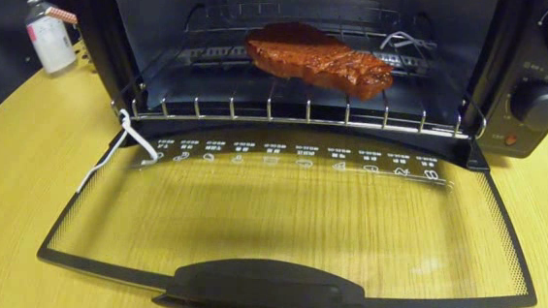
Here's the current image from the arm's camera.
Q1. Do you think the rack at pixel <294, 115> or the spot at <80, 265> is closer to the camera?
A1. The spot at <80, 265>

Q2. Which is farther from the spot the photo was taken from, the food at pixel <320, 60> or the spot at <231, 138>?
A2. The spot at <231, 138>

Q3. Now determine: the spot at <78, 107> or the spot at <540, 167>, which is farther from the camera?
A3. The spot at <78, 107>

Q4. Which is closer to the camera if you compare the spot at <80, 142> and the spot at <336, 226>?
A4. The spot at <336, 226>

Q5. What depth would a depth sensor at the camera report for the spot at <147, 260>?
A5. 18.2 centimetres

